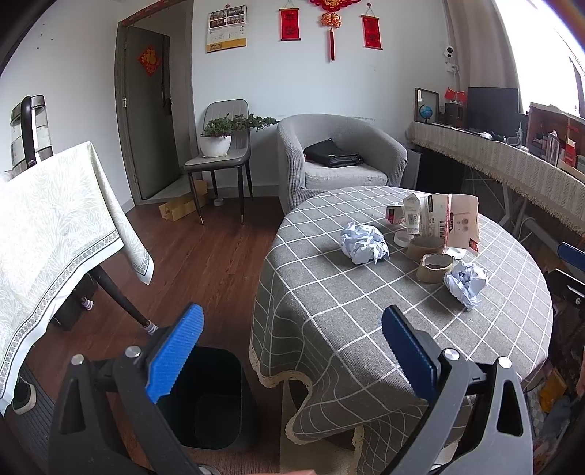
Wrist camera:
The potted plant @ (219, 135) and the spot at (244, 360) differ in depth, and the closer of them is the spot at (244, 360).
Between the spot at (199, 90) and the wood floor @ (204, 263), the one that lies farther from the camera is the spot at (199, 90).
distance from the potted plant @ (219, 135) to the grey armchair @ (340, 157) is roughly 0.7 metres
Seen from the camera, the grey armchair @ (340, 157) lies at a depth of 1.2 metres.
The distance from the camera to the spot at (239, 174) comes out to 1.3 metres.
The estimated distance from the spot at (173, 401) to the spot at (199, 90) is 1.9 metres.
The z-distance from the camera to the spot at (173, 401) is 0.4 metres.
